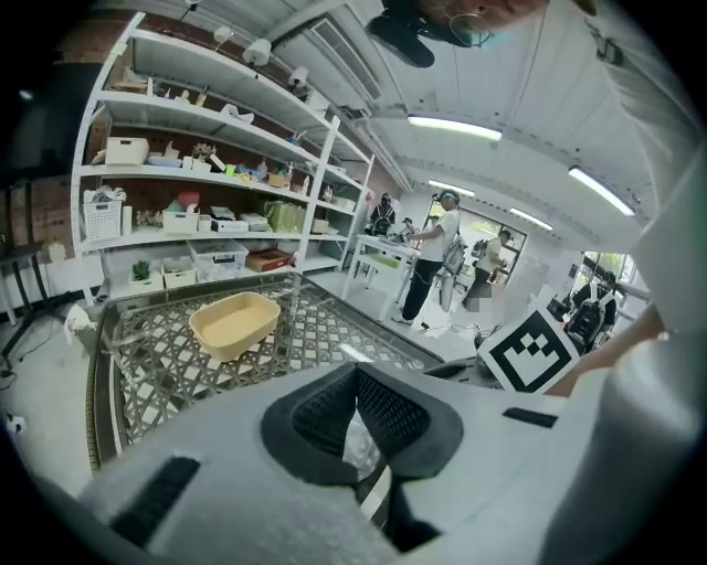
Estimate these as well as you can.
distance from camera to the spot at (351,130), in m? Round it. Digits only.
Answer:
2.38
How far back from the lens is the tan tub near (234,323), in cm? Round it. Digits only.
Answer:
30
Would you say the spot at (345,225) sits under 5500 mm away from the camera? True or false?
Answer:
True.
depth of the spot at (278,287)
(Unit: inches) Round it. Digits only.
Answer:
20
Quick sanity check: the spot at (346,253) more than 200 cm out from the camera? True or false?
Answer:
True.
